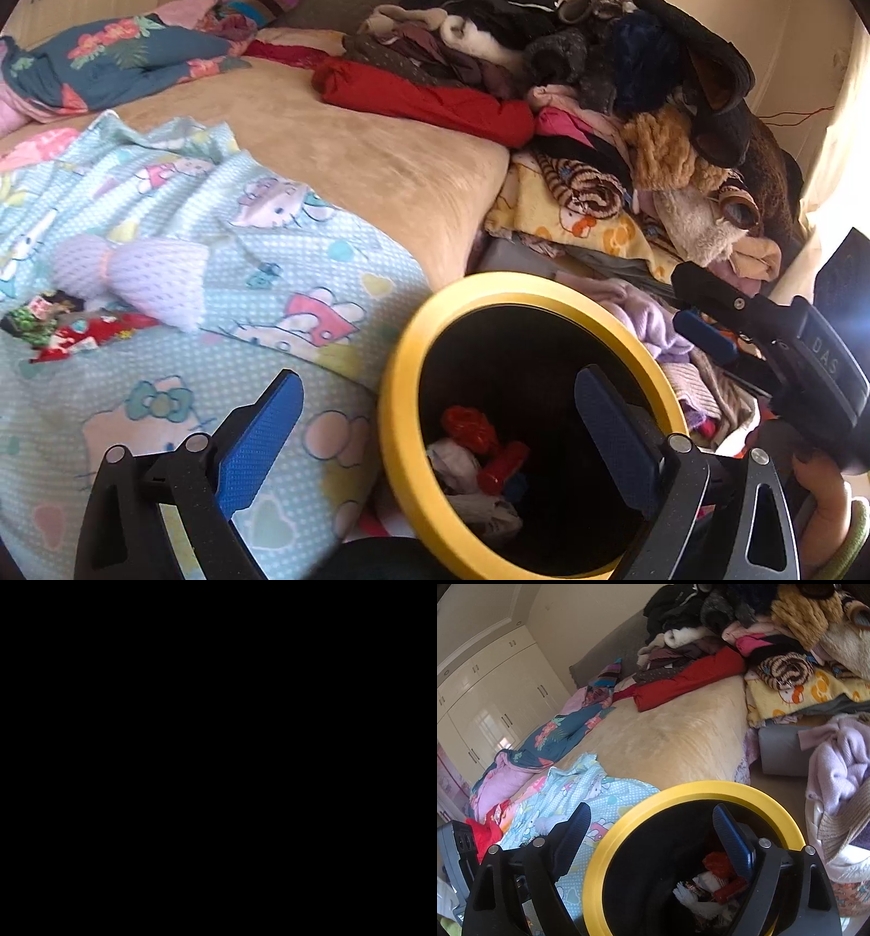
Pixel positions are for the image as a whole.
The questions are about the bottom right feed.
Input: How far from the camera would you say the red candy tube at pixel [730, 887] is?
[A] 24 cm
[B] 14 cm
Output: A
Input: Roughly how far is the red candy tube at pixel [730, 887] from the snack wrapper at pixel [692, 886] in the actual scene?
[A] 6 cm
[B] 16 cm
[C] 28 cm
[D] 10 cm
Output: D
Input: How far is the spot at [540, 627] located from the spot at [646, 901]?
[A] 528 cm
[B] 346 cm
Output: B
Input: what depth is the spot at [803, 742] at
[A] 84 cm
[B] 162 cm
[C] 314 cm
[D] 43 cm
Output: D
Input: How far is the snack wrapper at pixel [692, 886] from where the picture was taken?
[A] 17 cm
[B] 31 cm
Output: B
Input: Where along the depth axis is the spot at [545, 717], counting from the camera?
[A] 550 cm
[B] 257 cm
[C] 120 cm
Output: B
